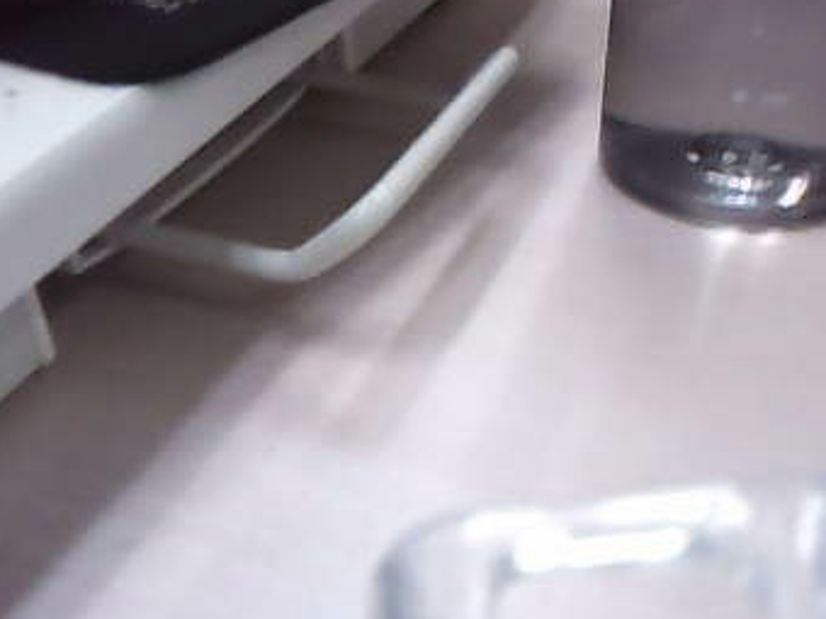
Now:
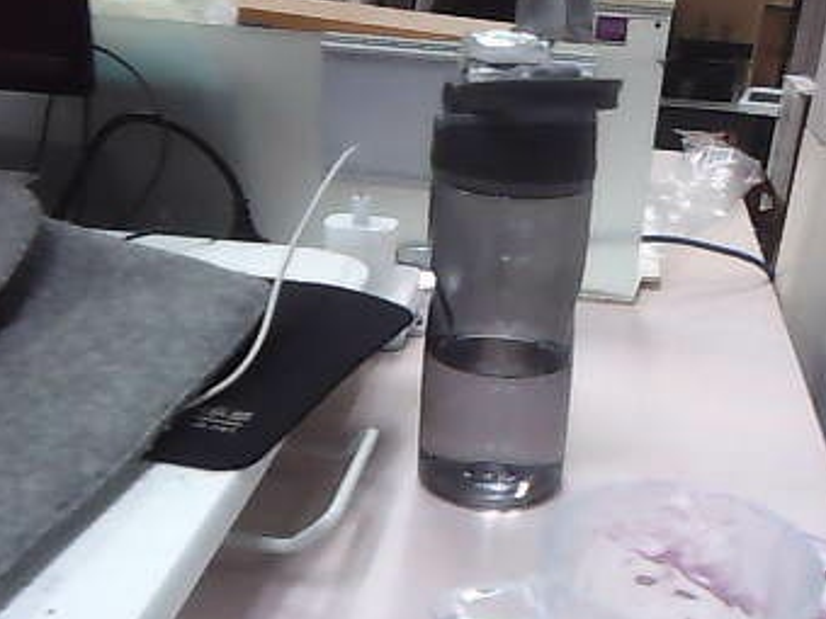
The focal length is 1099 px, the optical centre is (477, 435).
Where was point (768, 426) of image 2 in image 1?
out of view
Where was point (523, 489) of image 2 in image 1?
[797, 190]
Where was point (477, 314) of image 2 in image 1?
out of view
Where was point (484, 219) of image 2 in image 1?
out of view
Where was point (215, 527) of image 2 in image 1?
[50, 211]
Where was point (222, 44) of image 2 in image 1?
out of view
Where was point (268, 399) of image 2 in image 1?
out of view
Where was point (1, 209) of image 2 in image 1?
out of view
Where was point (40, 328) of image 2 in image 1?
out of view
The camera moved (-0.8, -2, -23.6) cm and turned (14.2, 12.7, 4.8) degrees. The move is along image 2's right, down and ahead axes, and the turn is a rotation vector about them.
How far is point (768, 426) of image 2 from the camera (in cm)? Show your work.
In image 1: out of view, so can't triangulate
Estimated depth ≈ 61.2 cm
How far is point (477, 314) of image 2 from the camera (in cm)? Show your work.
In image 1: out of view, so can't triangulate
Estimated depth ≈ 47.7 cm
